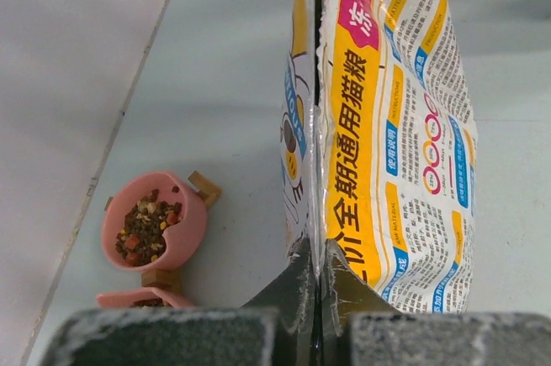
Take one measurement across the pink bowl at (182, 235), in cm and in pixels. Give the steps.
True size ~ 13.6 cm
Edge pixels: (103, 221), (206, 221)
Apparent size = 206 - 103 = 103 px
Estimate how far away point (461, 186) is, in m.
0.243
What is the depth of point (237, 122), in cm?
52.5
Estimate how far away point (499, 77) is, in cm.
43.0
